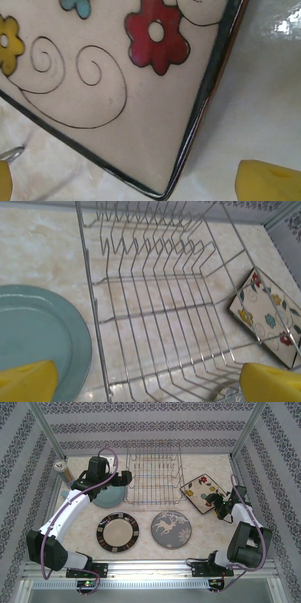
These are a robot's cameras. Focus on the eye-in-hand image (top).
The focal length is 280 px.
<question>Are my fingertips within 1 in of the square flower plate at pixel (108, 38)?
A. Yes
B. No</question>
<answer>B. No</answer>
